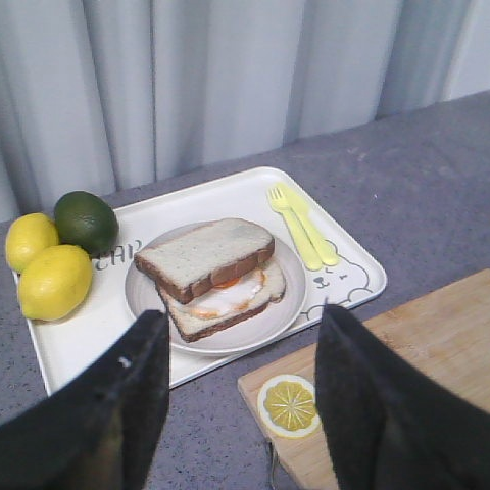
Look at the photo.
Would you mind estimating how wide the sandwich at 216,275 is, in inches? 5.0 in
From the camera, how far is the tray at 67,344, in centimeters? 50.0 cm
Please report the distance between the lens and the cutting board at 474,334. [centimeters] 50.6 cm
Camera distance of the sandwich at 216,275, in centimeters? 49.7 cm
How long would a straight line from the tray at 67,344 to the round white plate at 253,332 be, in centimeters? 18.5 cm
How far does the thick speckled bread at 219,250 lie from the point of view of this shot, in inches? 20.8 in
